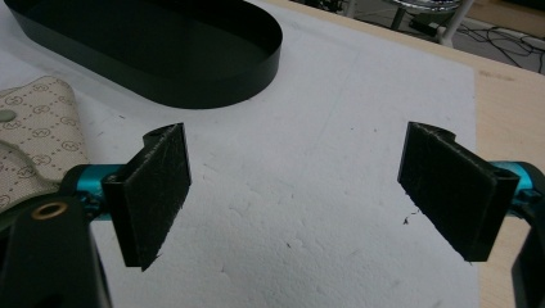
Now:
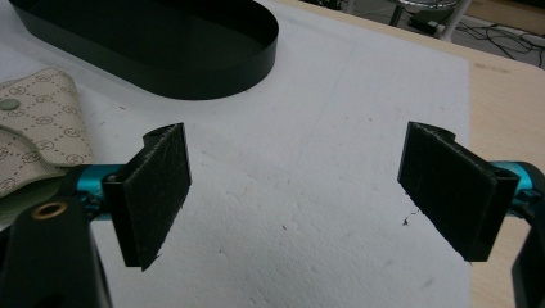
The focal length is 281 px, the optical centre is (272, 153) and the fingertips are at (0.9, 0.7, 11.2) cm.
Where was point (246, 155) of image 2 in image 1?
[249, 168]
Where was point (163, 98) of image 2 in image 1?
[165, 107]
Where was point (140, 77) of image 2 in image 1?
[141, 85]
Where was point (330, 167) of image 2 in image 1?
[335, 181]
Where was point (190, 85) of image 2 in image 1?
[192, 94]
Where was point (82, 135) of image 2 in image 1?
[81, 148]
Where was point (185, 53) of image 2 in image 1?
[187, 59]
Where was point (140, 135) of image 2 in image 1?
[140, 138]
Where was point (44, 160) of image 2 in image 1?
[41, 176]
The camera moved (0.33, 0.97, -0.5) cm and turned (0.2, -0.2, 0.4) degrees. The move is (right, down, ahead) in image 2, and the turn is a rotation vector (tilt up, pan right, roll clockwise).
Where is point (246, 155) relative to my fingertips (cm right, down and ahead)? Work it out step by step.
Same point in image 1: (249, 168)
Lens distortion: small
Corrected for the turn = (249, 168) rotated by (-0.2, 0.2, -0.4) degrees = (250, 169)
Disparity in y = 169 - 155 = 14 px
Pixels from centre = 169 - 153 = 16 px
Depth = (focal length · move down - pixels from centre · move ahead) / disparity = (281 · 0.97 - 16 · (-0.5)) / 14 = (272.57 - (-8)) / 14 = 280.57 / 14 = 20.0 cm
Right of the camera = (x - centre x) · depth / focal length = (246 - 272) · 20.0 / 281 = -1.9 cm
Down from the camera = (y - centre y) · depth / focal length = (155 - 153) · 20.0 / 281 = 0.1 cm
Offset = (right, down, depth) - fingertips = (-1.9, 0.1, 20.0) - (0.9, 0.7, 11.2) = (-2.8, -0.6, 8.8) cm
If I closed now, would that point be between the fingertips? no
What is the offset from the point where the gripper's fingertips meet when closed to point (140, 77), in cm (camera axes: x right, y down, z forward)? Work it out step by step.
Same point in image 1: (141, 85)
Lens distortion: small
Corrected for the turn = (141, 85) rotated by (-0.2, 0.2, -0.4) degrees = (142, 87)
Disparity in y = 87 - 77 = 10 px
Pixels from centre = 87 - 153 = -66 px
Depth = (focal length · move down - pixels from centre · move ahead) / disparity = (281 · 0.97 - (-66) · (-0.5)) / 10 = (272.57 - 33) / 10 = 239.57 / 10 = 24.0 cm
Right of the camera = (x - centre x) · depth / focal length = (140 - 272) · 24.0 / 281 = -11.3 cm
Down from the camera = (y - centre y) · depth / focal length = (77 - 153) · 24.0 / 281 = -6.5 cm
Offset = (right, down, depth) - fingertips = (-11.3, -6.5, 24.0) - (0.9, 0.7, 11.2) = (-12.2, -7.2, 12.8) cm
If I closed now, would that point be between the fingertips? no
